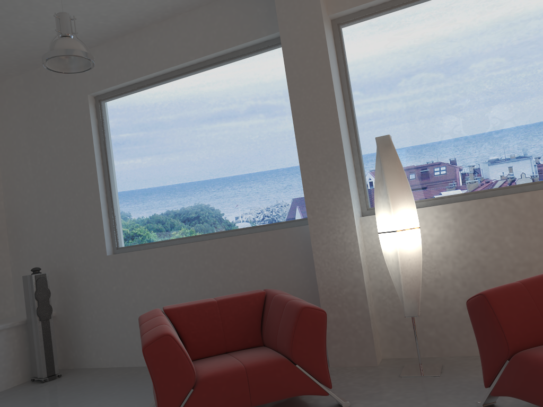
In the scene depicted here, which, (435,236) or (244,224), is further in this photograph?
(244,224)

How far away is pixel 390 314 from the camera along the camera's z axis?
3920 mm

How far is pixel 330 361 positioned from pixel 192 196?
6.94ft

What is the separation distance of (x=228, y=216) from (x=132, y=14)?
86.5 inches

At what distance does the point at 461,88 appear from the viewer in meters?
3.84

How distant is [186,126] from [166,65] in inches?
25.6

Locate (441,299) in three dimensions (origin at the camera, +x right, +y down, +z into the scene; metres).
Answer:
(1.36, 0.77, 3.77)

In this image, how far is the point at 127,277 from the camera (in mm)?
4996

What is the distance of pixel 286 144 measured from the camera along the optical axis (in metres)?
4.44

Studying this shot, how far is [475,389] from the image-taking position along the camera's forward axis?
2979mm

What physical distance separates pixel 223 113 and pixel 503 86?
2.52m

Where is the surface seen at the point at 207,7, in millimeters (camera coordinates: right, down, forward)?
(-636, -1939, 4641)

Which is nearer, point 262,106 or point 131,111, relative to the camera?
point 262,106

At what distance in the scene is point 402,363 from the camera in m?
3.73

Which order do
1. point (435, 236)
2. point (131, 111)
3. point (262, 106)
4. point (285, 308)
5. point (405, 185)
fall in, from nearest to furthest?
1. point (285, 308)
2. point (405, 185)
3. point (435, 236)
4. point (262, 106)
5. point (131, 111)

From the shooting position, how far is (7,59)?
17.1 ft

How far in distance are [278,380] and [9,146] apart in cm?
467

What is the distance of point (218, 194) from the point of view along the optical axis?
472 centimetres

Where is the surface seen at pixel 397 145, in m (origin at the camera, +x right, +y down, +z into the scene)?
(1.08, -0.50, 4.04)

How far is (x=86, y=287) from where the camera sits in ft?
17.1

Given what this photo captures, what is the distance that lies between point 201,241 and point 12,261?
105 inches

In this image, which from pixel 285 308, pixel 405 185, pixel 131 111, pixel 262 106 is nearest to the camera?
pixel 285 308

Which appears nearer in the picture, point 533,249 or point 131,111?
point 533,249
